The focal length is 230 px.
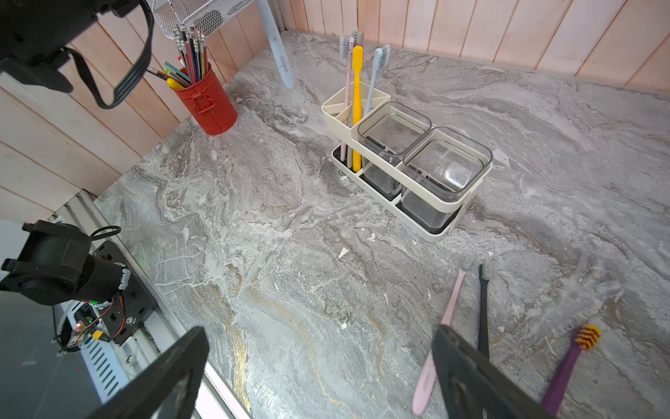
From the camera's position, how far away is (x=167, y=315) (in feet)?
1.244

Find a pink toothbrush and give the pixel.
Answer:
(444, 323)

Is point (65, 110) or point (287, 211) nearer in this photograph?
point (287, 211)

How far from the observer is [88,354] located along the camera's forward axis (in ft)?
1.229

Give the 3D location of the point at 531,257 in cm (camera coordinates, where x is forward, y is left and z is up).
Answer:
(30.6, -27.6, -6.2)

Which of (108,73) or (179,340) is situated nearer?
(179,340)

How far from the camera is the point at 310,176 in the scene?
45.3 cm

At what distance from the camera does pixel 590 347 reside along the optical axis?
9.73 inches

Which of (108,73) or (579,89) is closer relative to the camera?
(579,89)

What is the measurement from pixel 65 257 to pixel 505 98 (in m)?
0.737

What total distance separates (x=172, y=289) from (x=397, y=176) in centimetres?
40.3

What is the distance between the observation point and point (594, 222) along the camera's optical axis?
0.309 meters

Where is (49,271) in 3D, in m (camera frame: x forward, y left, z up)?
(0.288, 0.336, -0.075)

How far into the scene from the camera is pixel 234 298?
0.369m

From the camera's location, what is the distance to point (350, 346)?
30.3 centimetres

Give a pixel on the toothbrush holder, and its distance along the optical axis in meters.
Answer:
(406, 170), 0.292 meters

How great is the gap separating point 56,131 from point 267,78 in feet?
1.575

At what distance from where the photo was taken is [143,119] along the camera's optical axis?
1.981 feet

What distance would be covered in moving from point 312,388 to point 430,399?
136 millimetres
